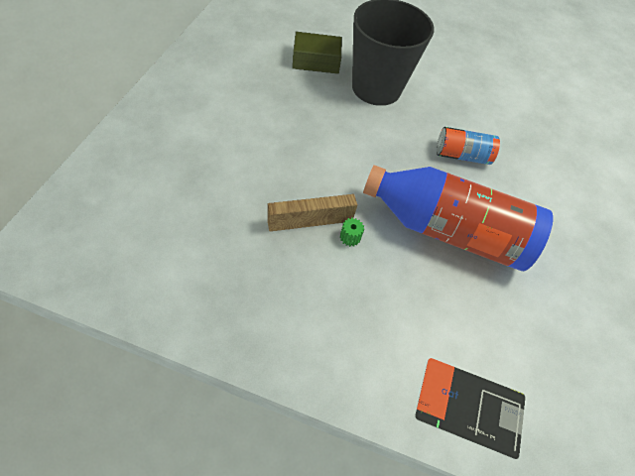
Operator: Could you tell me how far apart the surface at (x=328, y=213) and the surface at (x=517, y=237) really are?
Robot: about 17.3 centimetres
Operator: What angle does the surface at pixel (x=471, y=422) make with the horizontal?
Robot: about 0°
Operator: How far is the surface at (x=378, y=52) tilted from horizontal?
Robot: about 81°
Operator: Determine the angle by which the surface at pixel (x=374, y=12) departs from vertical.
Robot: about 9°
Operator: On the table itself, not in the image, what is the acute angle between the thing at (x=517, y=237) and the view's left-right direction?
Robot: about 22°
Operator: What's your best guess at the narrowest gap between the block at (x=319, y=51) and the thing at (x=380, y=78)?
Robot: about 1.6 centimetres
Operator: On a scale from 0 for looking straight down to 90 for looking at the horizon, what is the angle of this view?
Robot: about 32°
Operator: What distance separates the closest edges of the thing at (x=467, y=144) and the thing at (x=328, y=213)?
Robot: about 12.9 centimetres
